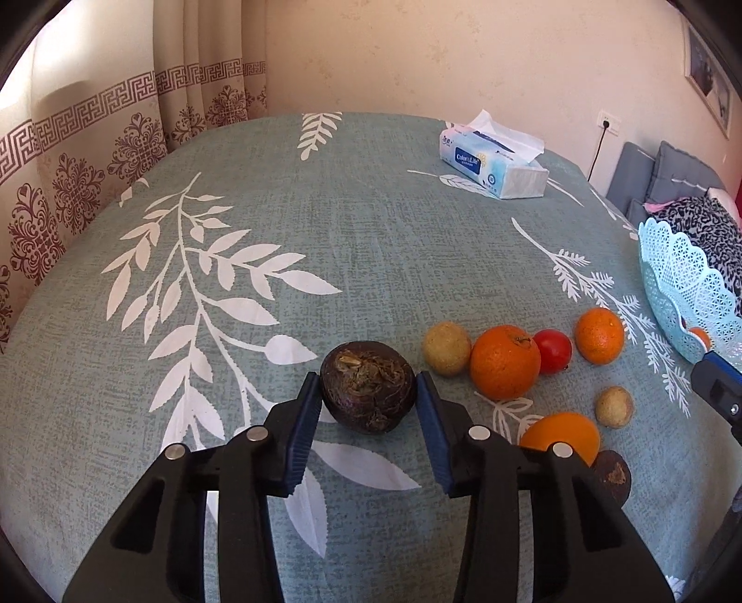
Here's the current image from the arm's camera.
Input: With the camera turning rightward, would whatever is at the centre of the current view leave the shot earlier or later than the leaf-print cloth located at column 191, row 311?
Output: later
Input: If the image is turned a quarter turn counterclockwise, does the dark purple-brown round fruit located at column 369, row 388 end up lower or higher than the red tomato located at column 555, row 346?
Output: lower
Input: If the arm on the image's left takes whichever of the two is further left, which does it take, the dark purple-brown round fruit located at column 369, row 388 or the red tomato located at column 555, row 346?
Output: the dark purple-brown round fruit
